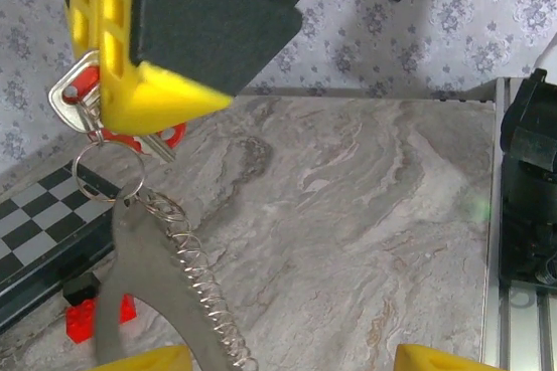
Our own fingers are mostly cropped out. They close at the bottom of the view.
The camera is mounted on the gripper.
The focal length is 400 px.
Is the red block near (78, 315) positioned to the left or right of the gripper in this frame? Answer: left
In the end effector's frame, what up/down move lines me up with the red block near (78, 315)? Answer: down by 7.2 inches
